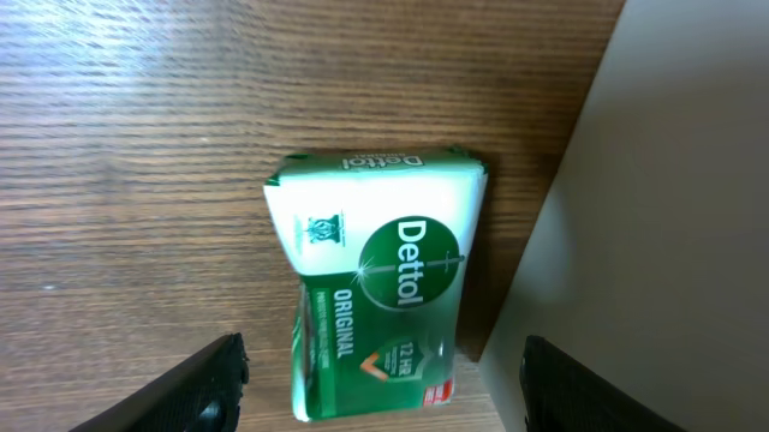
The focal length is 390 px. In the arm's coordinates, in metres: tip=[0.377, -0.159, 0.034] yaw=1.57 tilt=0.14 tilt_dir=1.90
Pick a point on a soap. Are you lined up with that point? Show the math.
Soap: pixel (379, 282)
Spot straight below the gripper: (375, 317)
Gap right in the image ≈ 0.002 m
Gap up in the image ≈ 0.011 m
Image right, in the arm's axes = (cos(yaw), sin(yaw)) = (cos(1.57), sin(1.57)) = (0.001, 1.000)
Image up, in the arm's axes = (-sin(yaw), cos(yaw)) = (-1.000, 0.001)
Move = gap right * image right + gap up * image up = 0.002 * (0.001, 1.000) + 0.011 * (-1.000, 0.001) = (-0.011, 0.002) m
Goal = tip + move = (0.377, -0.159) + (-0.011, 0.002) = (0.366, -0.157) m
Length of the move = sqrt((-0.011)^2 + 0.002^2) = 0.011 m
Lined up (within 0.02 m)? 0.011 < 0.02, so yes
